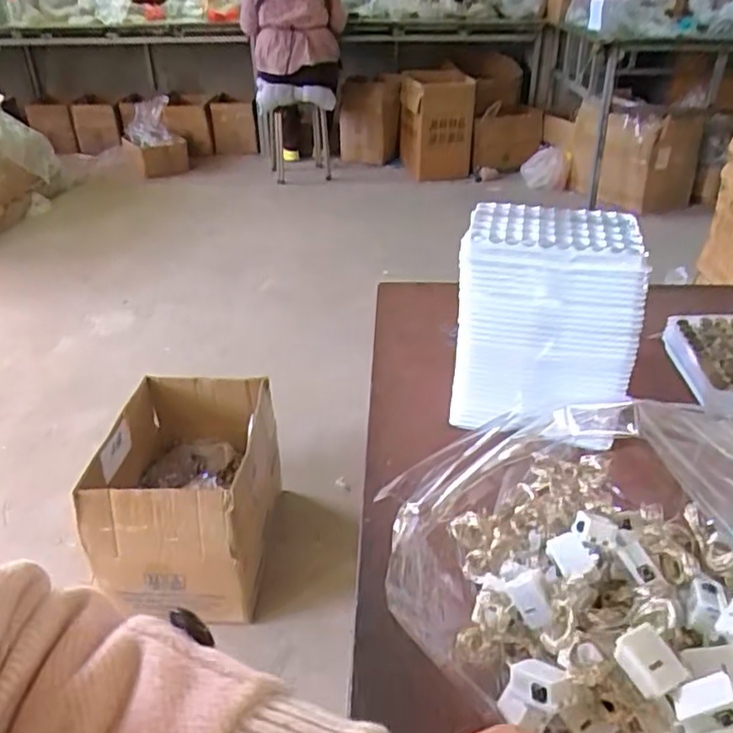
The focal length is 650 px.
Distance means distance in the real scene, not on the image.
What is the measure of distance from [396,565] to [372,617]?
2.89 inches

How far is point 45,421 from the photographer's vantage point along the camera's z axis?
175.4 centimetres

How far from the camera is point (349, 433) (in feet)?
5.26

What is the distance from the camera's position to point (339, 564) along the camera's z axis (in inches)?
55.82

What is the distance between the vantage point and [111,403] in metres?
1.79

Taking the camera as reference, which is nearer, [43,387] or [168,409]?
[168,409]

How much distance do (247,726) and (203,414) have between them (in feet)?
3.89

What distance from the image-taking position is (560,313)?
1.559 ft

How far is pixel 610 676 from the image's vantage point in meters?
0.30

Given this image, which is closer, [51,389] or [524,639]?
[524,639]

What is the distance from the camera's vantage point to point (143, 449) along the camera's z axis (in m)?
1.43

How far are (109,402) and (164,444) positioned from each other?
0.46 m

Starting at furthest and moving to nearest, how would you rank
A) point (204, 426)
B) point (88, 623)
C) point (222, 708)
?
point (204, 426) > point (88, 623) > point (222, 708)

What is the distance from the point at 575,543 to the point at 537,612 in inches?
1.68

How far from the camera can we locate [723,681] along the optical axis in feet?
0.87

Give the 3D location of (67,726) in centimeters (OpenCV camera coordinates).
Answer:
(-11.6, 14.0, 25.3)

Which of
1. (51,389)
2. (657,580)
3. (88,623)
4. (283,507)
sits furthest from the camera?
(51,389)

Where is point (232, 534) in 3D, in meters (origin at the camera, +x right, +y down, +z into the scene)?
(-0.224, 0.281, 1.089)

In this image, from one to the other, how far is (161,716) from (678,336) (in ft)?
1.77

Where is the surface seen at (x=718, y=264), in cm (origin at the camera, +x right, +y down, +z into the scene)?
(76.5, -22.1, 141.5)

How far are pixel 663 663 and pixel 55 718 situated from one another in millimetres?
252

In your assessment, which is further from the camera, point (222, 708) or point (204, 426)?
point (204, 426)

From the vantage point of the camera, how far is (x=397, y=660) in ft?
1.24
